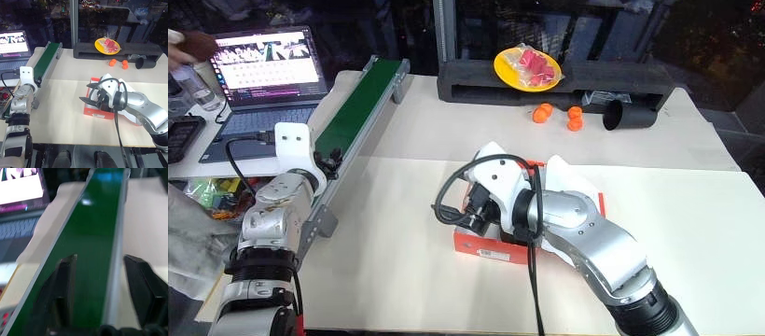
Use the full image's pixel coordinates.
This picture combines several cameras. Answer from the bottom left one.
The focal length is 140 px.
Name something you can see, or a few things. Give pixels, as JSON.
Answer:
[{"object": "green conveyor belt", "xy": [92, 237]}]

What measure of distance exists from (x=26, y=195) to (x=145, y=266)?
0.487 meters

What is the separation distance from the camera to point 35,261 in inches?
9.41

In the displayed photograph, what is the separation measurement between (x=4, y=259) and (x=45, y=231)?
0.155m

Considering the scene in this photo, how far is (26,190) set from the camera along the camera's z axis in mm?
455

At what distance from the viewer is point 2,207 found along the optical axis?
1.596 feet

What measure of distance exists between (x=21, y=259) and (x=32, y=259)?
2.5cm

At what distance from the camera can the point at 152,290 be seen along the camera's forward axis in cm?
6.5

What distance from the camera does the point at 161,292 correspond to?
0.064 metres

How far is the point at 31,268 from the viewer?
23.0 centimetres

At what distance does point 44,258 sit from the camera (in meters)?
0.167

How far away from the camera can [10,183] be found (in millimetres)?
453

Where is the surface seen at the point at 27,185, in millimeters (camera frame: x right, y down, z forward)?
(-181, -217, 448)

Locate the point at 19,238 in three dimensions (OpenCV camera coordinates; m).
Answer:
(-0.188, -0.041, 0.408)

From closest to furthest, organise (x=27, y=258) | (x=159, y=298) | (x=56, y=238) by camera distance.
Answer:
1. (x=159, y=298)
2. (x=56, y=238)
3. (x=27, y=258)

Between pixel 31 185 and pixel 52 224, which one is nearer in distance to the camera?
pixel 52 224

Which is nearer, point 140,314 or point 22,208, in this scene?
point 140,314
